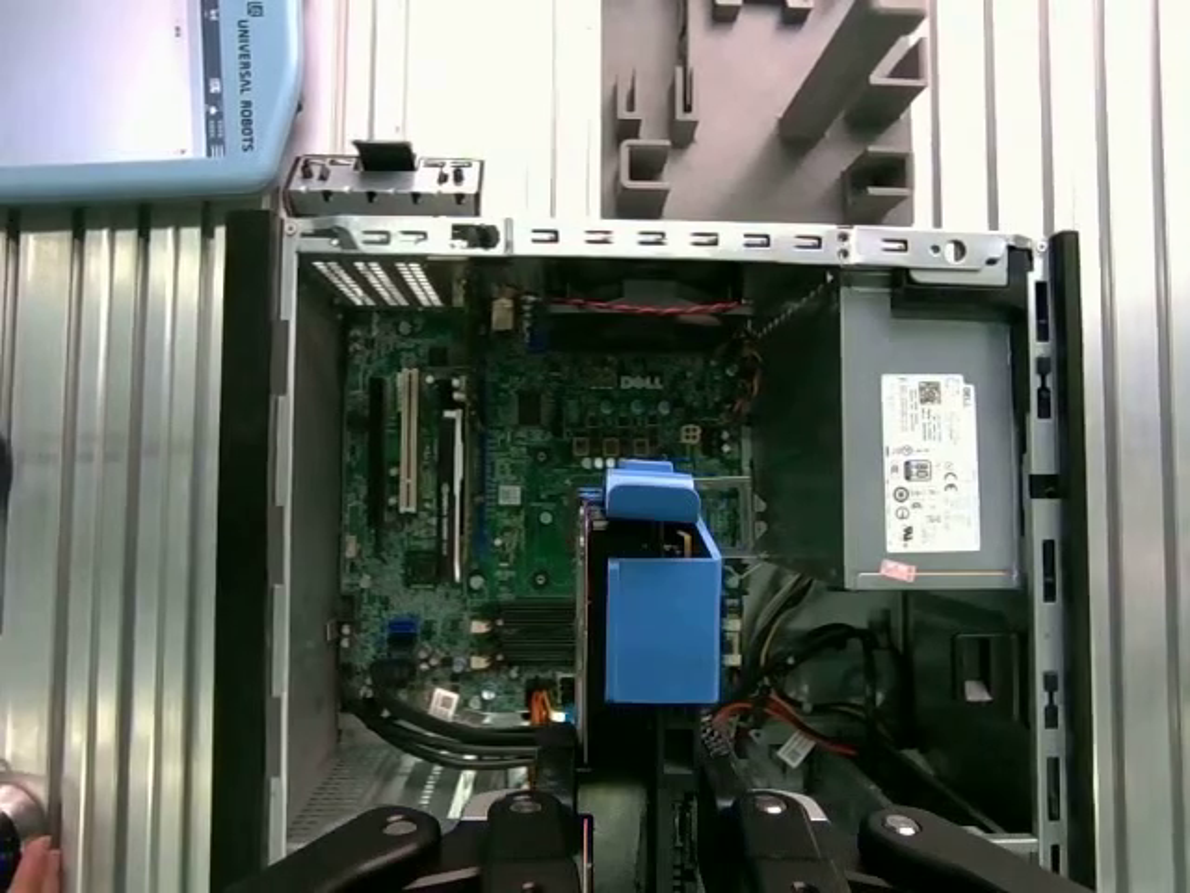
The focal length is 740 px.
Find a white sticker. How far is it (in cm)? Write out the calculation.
Position in the image: (932, 445)
Edges: (928, 377), (933, 552)
Size in pixels = √((933 − 928)² + (552 − 377)²) = 175 px
Physical size ≈ 7.7 cm
Distance = focal length × physical size / size in pixels = 740 × 7.7 / 175 = 32.6 cm
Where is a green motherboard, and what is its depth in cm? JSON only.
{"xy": [476, 428], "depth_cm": 40.4}
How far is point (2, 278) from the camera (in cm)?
45.4
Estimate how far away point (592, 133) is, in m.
0.480
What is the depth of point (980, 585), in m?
0.320
